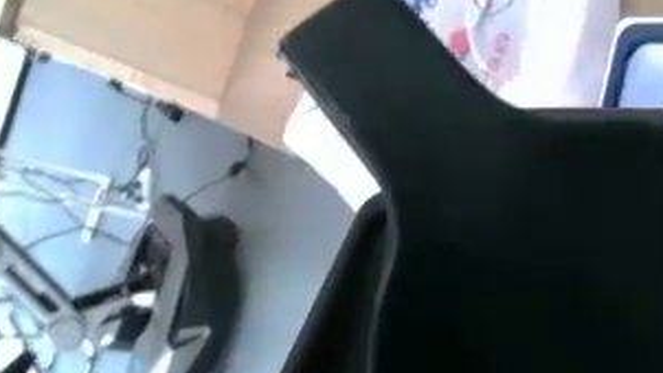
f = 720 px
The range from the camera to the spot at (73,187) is 3.360 m.
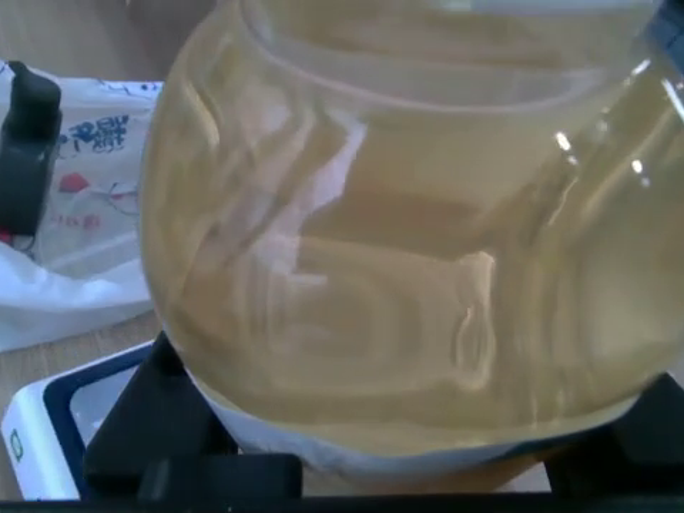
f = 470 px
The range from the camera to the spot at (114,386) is 0.297 m.
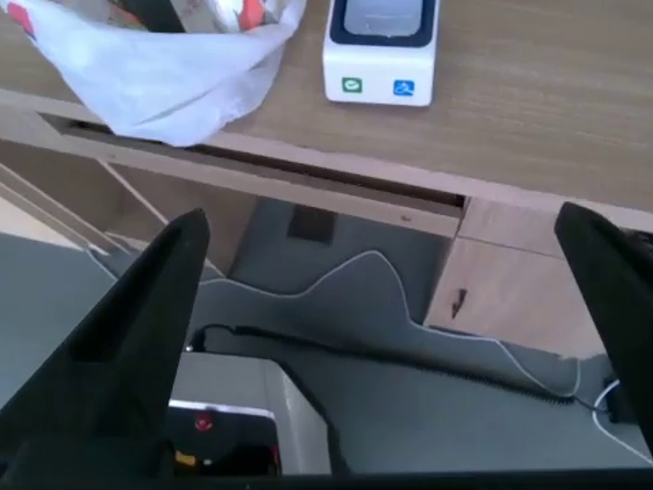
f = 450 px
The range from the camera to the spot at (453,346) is 1.017 m.
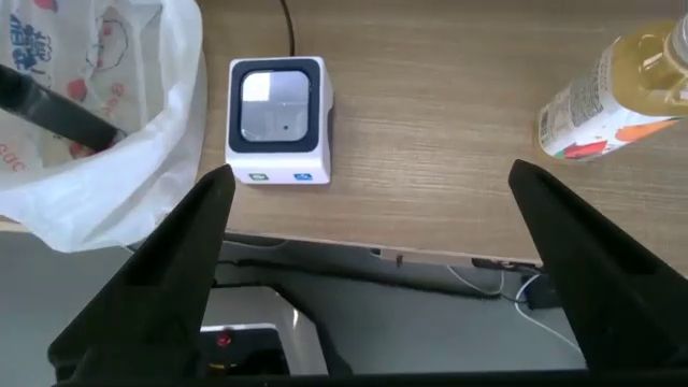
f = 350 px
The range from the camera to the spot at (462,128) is 0.374 m.
